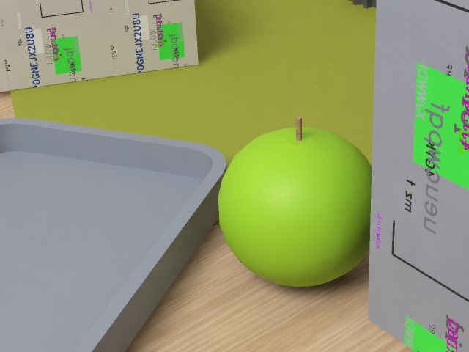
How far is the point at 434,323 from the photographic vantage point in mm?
414

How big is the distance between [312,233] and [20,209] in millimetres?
163

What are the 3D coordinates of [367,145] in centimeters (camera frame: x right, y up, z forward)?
(7.0, 1.6, 57.4)

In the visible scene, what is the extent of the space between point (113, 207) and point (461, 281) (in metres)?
0.194

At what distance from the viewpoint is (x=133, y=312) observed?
1.433ft

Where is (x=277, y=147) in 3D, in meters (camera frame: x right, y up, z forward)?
(0.018, 0.012, 0.449)

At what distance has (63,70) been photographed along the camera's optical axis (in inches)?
25.60

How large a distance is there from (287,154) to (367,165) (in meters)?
0.036

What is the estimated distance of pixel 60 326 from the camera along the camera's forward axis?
0.445 meters

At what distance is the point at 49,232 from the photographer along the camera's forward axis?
19.98 inches

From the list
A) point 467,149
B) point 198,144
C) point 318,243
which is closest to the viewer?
point 467,149

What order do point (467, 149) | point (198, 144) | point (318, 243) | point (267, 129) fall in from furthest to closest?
point (267, 129)
point (198, 144)
point (318, 243)
point (467, 149)

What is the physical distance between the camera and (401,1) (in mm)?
369

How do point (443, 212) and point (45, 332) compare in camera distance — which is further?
point (45, 332)

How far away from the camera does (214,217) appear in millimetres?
513

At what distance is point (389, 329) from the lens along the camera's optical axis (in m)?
0.439

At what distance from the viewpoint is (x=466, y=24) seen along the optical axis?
1.144 ft

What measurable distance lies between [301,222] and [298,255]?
15 mm

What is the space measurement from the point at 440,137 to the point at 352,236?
7.9 cm

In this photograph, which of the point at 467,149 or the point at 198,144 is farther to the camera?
the point at 198,144

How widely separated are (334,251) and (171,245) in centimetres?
7.2

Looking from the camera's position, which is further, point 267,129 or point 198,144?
point 267,129

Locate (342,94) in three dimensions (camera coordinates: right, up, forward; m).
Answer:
(0.062, 0.047, 0.627)
